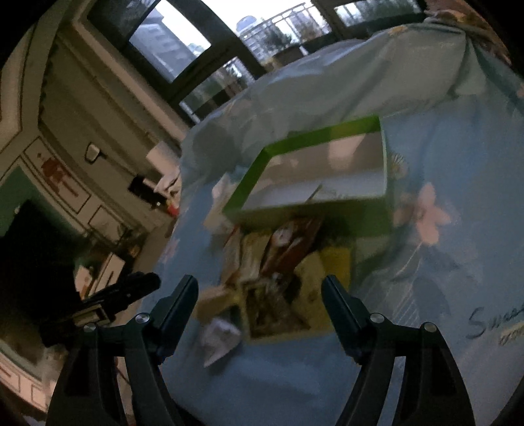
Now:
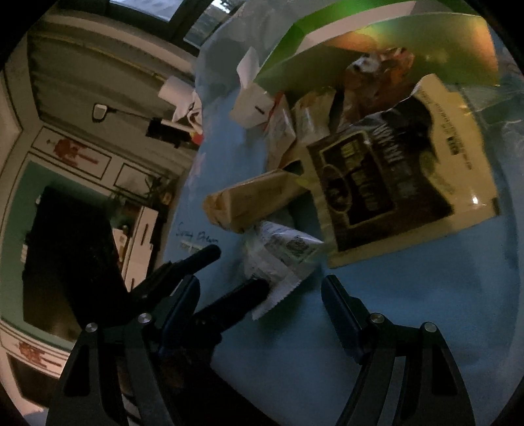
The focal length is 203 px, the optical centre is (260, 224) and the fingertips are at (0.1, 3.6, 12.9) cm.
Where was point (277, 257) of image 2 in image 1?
[219, 336]
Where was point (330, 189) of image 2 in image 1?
[249, 307]
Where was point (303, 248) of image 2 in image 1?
[232, 335]
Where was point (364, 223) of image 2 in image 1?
[263, 327]
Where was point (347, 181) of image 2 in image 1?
[257, 305]
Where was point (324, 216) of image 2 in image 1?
[245, 319]
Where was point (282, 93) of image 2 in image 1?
[238, 225]
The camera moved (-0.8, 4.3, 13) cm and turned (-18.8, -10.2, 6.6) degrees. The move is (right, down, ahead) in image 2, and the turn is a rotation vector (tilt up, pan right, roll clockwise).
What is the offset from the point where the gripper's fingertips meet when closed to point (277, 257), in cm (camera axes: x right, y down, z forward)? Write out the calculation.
In image 1: (219, 336)
Lens distortion: too large to triangulate
Depth by eye ≈ 12.8 cm
Right of the camera = (x - centre x) · depth / focal length = (277 - 260) · 12.8 / 203 = 1.1 cm
Down from the camera = (y - centre y) · depth / focal length = (257 - 224) · 12.8 / 203 = 2.1 cm
From the fingertips = (right, down, depth) - fingertips = (1.1, 2.1, 12.8) - (0.1, 3.6, 12.9) = (1.0, -1.5, -0.1) cm
Between the fingers? maybe
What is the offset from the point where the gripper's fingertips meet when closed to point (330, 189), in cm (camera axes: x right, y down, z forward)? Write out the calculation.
In image 1: (249, 307)
Lens distortion: too large to triangulate
Depth by eye ≈ 12.4 cm
Right of the camera ≈ 4.5 cm
Down from the camera ≈ -2.2 cm
From the fingertips = (right, down, depth) - fingertips = (4.5, -2.2, 12.4) - (0.1, 3.6, 12.9) = (4.4, -5.8, -0.5) cm
Between the fingers? no
